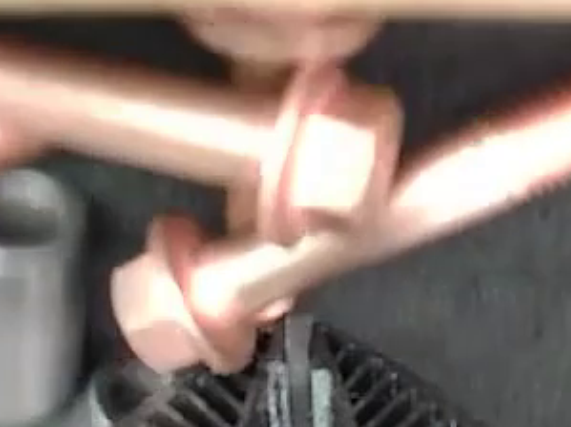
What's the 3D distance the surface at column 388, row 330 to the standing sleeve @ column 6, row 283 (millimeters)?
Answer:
about 50 millimeters
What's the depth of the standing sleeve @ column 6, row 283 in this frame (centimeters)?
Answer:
about 11.5 centimeters
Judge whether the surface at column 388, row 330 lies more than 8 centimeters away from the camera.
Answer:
yes
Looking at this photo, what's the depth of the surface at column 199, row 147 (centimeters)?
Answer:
about 10.0 centimeters
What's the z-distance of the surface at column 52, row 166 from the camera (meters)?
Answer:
about 0.121 meters
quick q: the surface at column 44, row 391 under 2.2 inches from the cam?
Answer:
no
